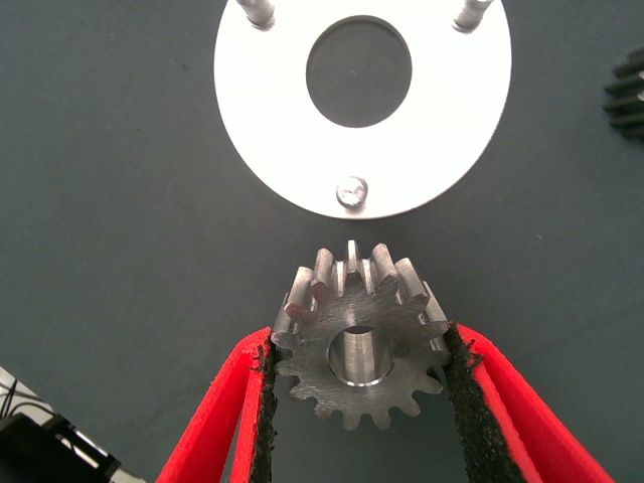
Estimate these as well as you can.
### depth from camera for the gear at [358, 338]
about 10.3 cm

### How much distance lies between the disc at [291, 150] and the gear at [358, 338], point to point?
about 10.9 cm

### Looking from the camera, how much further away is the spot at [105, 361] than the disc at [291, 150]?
about 3.5 cm

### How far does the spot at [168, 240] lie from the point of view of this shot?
about 20.2 cm

